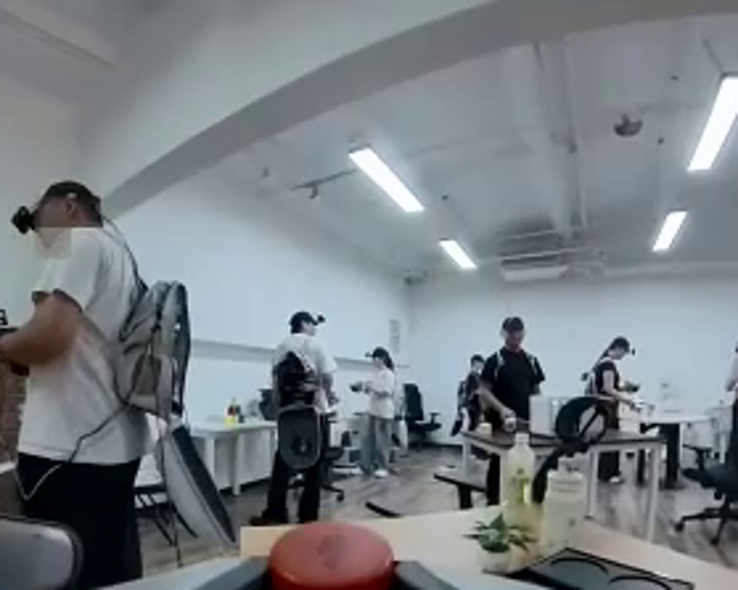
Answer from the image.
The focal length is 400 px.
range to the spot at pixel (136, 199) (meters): 2.2
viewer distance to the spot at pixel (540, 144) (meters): 3.9
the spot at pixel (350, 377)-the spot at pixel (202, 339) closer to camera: spot at pixel (202, 339)
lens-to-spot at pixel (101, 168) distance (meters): 2.2
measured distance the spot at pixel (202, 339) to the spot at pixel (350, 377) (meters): 2.4
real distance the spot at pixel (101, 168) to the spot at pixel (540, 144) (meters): 3.8
